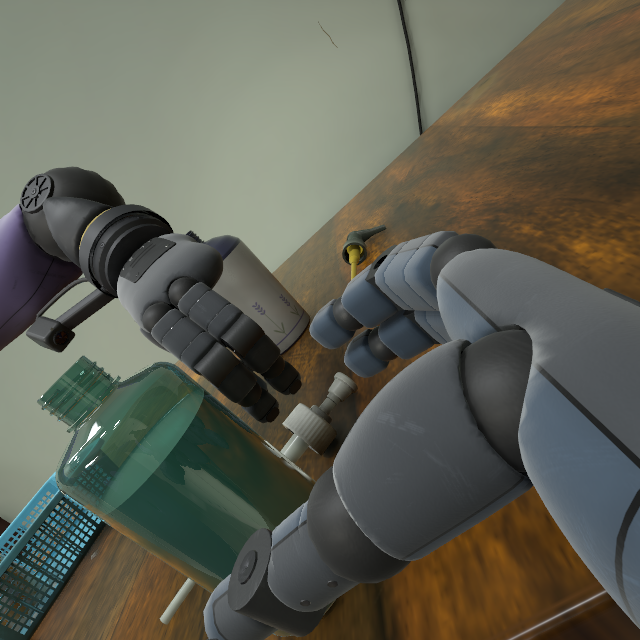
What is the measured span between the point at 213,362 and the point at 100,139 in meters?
0.884

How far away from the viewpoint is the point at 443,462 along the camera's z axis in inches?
2.74

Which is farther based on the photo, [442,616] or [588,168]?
[588,168]

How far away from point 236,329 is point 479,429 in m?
0.166

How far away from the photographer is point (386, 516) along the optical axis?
76 millimetres

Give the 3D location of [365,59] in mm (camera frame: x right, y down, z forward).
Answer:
(86, -493, 852)

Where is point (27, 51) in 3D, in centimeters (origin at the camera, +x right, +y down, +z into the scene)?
(-55.1, -50.6, 84.9)

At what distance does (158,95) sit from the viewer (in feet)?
2.878

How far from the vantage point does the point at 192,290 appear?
233 millimetres

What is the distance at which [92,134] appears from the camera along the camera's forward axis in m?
0.905

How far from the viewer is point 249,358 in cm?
22.5

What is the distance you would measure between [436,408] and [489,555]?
11.6cm

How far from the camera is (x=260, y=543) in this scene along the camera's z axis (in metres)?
0.103

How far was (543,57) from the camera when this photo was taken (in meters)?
0.601

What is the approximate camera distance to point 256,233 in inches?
38.71

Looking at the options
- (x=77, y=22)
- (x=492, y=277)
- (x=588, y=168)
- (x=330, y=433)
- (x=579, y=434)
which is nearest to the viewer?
(x=579, y=434)

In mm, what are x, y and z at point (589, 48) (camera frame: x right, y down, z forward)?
(290, -292, 484)

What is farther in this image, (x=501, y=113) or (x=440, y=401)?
(x=501, y=113)

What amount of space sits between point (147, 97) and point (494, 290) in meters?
0.975

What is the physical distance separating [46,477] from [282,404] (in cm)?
118.6

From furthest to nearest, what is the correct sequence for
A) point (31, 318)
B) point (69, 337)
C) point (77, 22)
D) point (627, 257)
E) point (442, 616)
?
point (77, 22)
point (31, 318)
point (69, 337)
point (627, 257)
point (442, 616)

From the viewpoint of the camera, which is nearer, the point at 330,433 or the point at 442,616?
the point at 442,616

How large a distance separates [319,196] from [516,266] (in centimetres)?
90.1
